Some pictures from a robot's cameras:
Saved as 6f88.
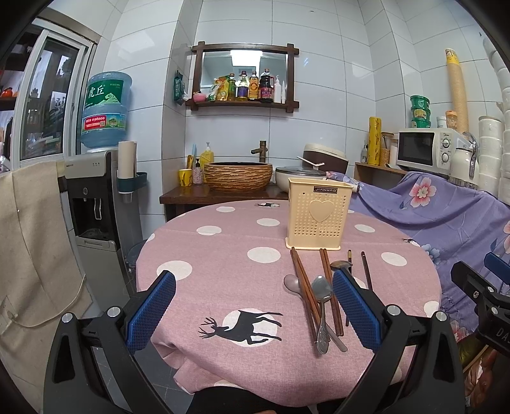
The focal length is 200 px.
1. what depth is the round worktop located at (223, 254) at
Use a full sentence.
The z-distance from the camera to the round worktop located at (223, 254) is 40.5 centimetres.
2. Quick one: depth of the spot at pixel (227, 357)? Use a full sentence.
The spot at pixel (227, 357) sits 17.7 centimetres from the camera.
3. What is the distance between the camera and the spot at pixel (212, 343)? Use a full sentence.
The distance from the camera to the spot at pixel (212, 343) comes out to 19.4 centimetres.
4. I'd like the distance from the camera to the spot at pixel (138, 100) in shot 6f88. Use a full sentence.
From the lens, the spot at pixel (138, 100) in shot 6f88 is about 79.1 centimetres away.
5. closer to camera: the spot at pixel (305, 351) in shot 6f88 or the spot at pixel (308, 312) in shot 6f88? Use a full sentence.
Of the spot at pixel (305, 351) in shot 6f88 and the spot at pixel (308, 312) in shot 6f88, the one in front from the camera's view is the spot at pixel (305, 351) in shot 6f88.
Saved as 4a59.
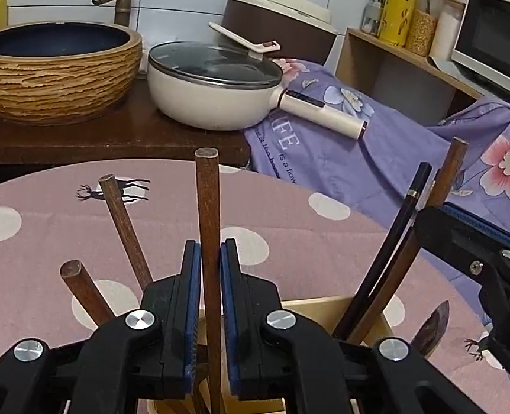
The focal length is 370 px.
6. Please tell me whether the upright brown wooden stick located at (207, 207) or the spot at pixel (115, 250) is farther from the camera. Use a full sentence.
Of the upright brown wooden stick located at (207, 207) and the spot at pixel (115, 250), the one with the larger depth is the spot at pixel (115, 250).
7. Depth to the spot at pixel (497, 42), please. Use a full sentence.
The distance between the lens and the spot at pixel (497, 42) is 70.3 centimetres.
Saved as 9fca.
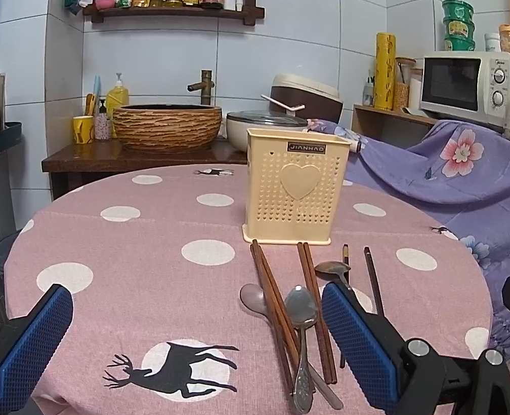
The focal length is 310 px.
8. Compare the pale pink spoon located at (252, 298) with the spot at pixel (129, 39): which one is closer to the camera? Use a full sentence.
Comparing how far the pale pink spoon located at (252, 298) and the spot at pixel (129, 39) are from the camera, the nearer is the pale pink spoon located at (252, 298).
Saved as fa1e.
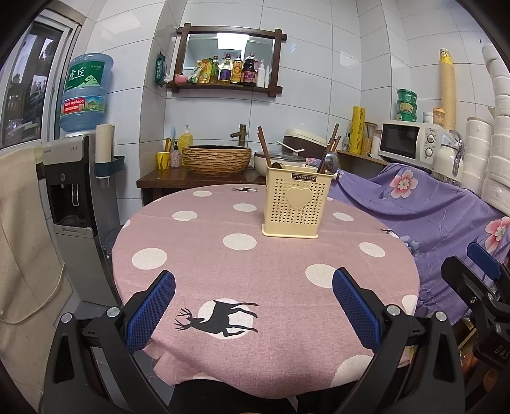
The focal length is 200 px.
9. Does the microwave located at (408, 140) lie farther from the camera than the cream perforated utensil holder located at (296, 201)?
yes
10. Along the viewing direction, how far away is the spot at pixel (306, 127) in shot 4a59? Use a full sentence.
The spot at pixel (306, 127) in shot 4a59 is at a depth of 71.4 centimetres.
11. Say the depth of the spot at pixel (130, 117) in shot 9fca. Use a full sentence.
The spot at pixel (130, 117) in shot 9fca has a depth from the camera of 86.4 centimetres.
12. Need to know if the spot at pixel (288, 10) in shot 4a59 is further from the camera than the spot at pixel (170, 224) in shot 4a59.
yes
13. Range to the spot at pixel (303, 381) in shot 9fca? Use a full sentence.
The spot at pixel (303, 381) in shot 9fca has a depth from the camera of 20.8 centimetres.
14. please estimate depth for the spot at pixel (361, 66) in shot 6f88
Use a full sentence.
The distance between the lens and the spot at pixel (361, 66) in shot 6f88 is 109.9 centimetres.
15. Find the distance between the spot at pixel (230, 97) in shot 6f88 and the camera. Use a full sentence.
From where the picture was taken, the spot at pixel (230, 97) in shot 6f88 is about 111.6 centimetres away.
